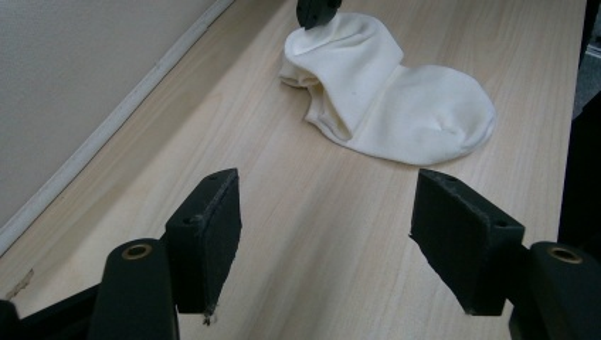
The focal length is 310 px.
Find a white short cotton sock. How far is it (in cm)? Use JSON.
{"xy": [406, 115], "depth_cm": 21.7}
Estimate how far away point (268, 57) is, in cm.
23.3
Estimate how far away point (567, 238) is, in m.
0.296
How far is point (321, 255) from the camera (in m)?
0.177
